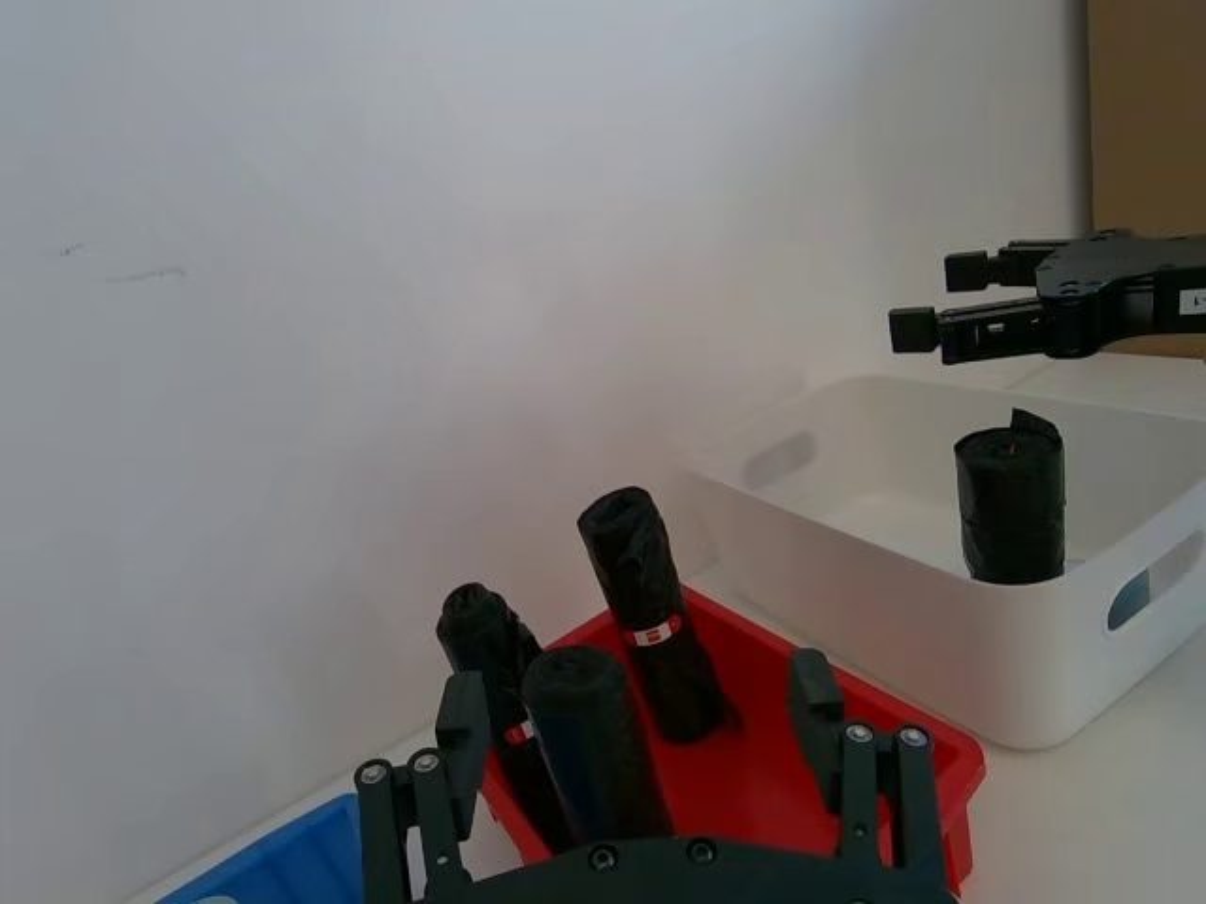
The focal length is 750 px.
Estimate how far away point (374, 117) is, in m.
0.461
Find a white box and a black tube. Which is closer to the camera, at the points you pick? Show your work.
White box: at (826, 500), depth ≈ 62.8 cm
Black tube: at (579, 701), depth ≈ 27.3 cm
Comparison: 27.3 < 62.8
Closer to the camera: black tube
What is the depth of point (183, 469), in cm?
43.8
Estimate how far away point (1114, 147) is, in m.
0.721
